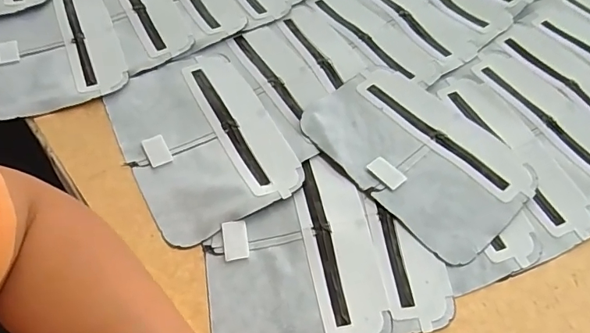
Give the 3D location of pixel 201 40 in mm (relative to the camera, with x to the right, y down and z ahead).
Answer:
(-98, -132, 467)

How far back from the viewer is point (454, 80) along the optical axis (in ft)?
1.485

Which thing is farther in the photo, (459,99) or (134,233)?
(459,99)

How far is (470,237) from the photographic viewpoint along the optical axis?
1.178 feet

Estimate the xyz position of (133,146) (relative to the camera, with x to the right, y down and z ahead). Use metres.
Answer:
(-0.144, -0.018, 0.397)

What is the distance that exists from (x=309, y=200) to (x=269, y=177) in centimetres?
4.0

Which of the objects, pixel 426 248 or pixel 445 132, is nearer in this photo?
pixel 426 248

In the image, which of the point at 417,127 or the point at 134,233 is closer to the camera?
the point at 134,233

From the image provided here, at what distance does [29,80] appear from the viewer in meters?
0.428

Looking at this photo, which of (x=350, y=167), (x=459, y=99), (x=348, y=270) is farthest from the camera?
(x=459, y=99)

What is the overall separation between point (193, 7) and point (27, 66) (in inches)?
7.03

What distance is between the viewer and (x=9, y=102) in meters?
0.406

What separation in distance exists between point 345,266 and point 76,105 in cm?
28.8

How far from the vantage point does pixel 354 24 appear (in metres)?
0.493

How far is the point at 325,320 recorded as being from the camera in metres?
0.318

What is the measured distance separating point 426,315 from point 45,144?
1.129ft

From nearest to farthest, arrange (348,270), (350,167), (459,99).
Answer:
(348,270) < (350,167) < (459,99)

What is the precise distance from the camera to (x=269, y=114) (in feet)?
1.375

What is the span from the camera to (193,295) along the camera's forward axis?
0.327 metres

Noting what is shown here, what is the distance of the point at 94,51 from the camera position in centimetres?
45.9

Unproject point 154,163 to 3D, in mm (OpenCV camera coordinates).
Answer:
(-121, -2, 386)

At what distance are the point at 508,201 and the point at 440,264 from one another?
0.087 meters

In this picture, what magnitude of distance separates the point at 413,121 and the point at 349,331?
204 millimetres
